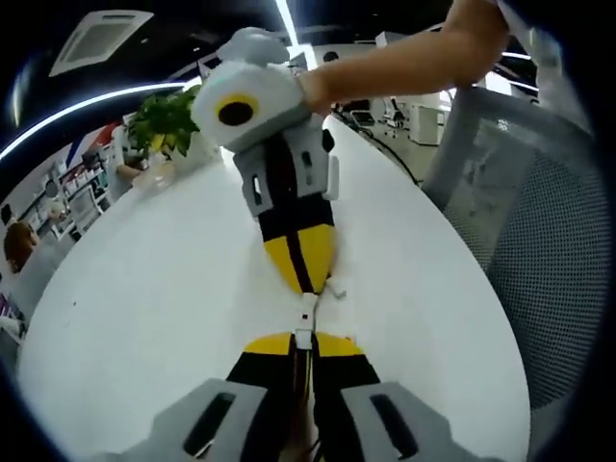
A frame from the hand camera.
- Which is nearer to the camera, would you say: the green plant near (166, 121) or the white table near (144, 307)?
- Of the white table near (144, 307) and the green plant near (166, 121), the one nearer the lens is the white table.
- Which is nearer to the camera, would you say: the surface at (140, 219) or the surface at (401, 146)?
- Of the surface at (401, 146) and the surface at (140, 219), the one nearer the lens is the surface at (140, 219).
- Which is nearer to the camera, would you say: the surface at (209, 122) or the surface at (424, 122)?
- Of the surface at (424, 122) and the surface at (209, 122), the one nearer the lens is the surface at (209, 122).
